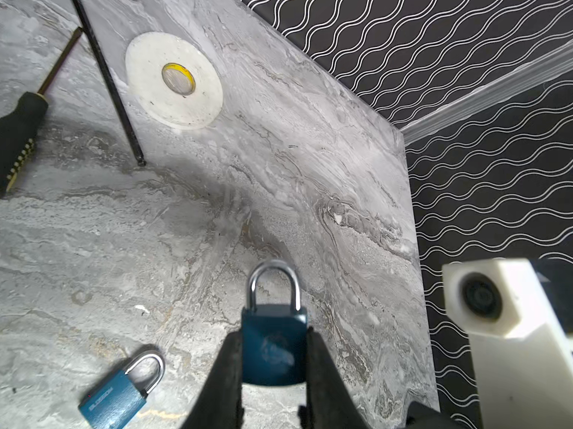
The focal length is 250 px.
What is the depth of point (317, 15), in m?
0.490
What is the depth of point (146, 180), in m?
0.274
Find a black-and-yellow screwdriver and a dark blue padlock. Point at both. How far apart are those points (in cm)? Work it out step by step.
Black-and-yellow screwdriver: at (0, 155), depth ~ 19.0 cm
Dark blue padlock: at (273, 324), depth ~ 8.8 cm
Difference across the image ~ 22.0 cm
Depth difference = 19.0 - 8.8 = 10.2 cm
Distance = sqrt(difference across the image**2 + depth difference**2) = sqrt(22.0**2 + 10.2**2) = 24.2 cm
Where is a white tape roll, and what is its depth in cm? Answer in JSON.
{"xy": [158, 51], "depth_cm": 30.9}
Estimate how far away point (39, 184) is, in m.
0.220
